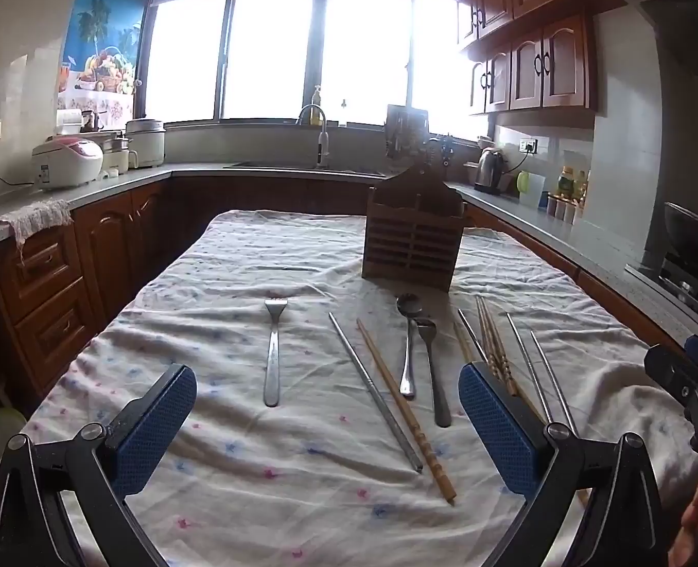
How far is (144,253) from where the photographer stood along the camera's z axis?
122.4cm

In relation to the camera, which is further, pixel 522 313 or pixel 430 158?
pixel 430 158

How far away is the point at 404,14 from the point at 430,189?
2.156m

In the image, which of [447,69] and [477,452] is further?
[447,69]

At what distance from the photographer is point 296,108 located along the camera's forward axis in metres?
1.945

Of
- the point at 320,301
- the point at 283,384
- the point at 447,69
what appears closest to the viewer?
the point at 283,384

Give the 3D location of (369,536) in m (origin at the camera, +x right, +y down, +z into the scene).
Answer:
(0.016, 0.153, 0.147)

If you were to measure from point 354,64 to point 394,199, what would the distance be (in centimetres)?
191.1

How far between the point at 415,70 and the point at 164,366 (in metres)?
2.339

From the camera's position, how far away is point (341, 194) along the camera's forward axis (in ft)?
4.791

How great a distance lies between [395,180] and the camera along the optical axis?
1.628 ft

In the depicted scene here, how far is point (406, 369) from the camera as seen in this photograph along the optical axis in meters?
0.304

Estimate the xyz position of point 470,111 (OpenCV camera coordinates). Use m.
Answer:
(0.836, -1.136, 1.801)

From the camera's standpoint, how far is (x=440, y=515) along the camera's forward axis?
0.530ft

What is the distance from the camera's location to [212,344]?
30.3 centimetres

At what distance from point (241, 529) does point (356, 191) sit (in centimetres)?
144.3

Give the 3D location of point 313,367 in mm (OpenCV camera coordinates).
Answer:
(-33, 80, 294)

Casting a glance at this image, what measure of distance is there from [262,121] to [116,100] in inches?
43.73

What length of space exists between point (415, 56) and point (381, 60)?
0.820ft

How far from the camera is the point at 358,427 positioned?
23.3 cm

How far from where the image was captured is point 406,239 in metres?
0.467

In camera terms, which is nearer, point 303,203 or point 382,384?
point 382,384

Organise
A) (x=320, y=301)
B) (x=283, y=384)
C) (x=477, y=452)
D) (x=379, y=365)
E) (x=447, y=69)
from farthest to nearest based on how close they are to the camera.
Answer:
(x=447, y=69)
(x=320, y=301)
(x=379, y=365)
(x=283, y=384)
(x=477, y=452)
